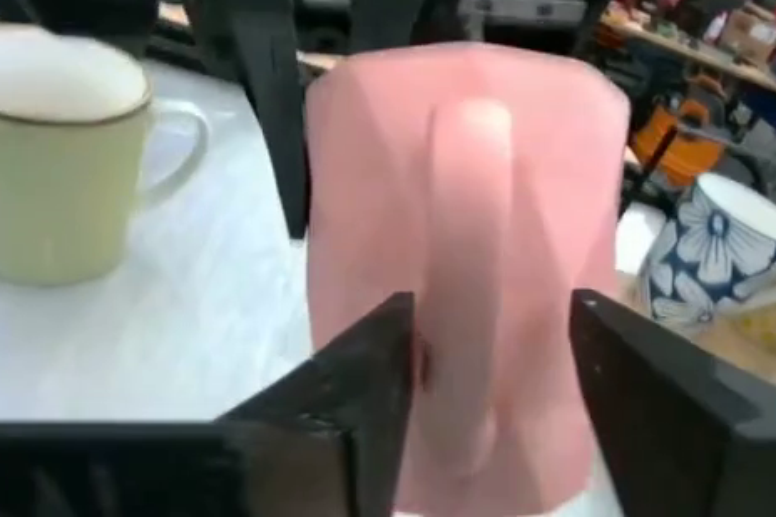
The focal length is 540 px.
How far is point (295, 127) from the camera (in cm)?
13.5
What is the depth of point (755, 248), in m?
0.35
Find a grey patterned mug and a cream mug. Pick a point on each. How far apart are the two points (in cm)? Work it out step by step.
Grey patterned mug: pixel (731, 241), depth ~ 35.2 cm
Cream mug: pixel (44, 107), depth ~ 25.2 cm
Offset across the image ~ 38.4 cm
Depth offset = 35.2 - 25.2 = 10.0 cm
Total distance = sqrt(offset across the image**2 + depth offset**2) = sqrt(38.4**2 + 10.0**2) = 39.7 cm
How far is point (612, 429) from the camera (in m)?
0.09
